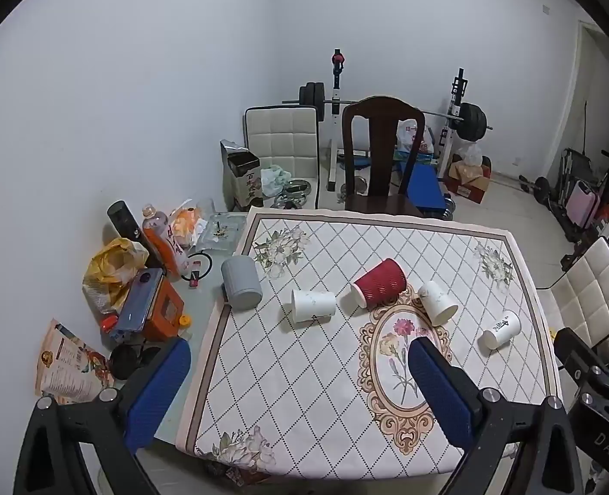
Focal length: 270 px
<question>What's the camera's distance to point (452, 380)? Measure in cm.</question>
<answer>Approximately 7.5 cm</answer>
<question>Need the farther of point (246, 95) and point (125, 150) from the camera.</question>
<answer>Point (246, 95)</answer>
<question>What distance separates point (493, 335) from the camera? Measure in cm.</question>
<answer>Approximately 46.0 cm</answer>
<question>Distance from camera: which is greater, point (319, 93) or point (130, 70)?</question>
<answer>Point (319, 93)</answer>
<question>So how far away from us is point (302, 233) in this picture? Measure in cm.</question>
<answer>Approximately 75.7 cm</answer>
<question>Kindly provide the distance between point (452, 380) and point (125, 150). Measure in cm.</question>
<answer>Approximately 75.4 cm</answer>
